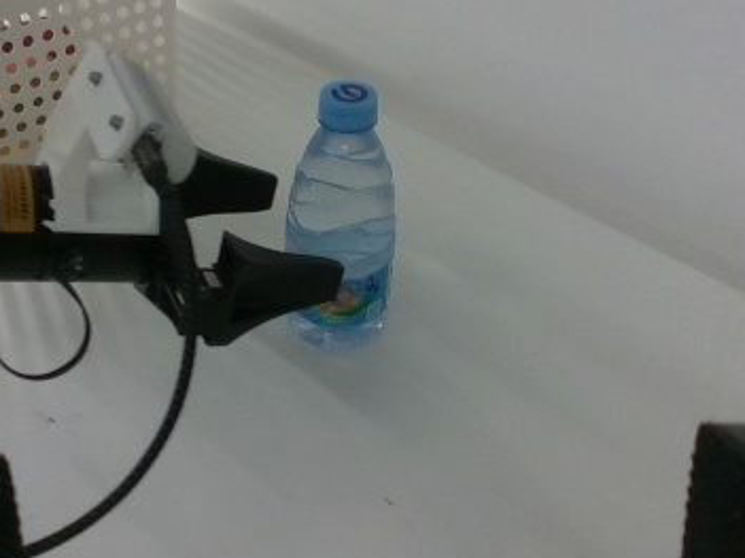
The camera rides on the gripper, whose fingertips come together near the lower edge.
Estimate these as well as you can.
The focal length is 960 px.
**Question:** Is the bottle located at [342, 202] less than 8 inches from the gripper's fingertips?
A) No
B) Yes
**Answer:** A) No

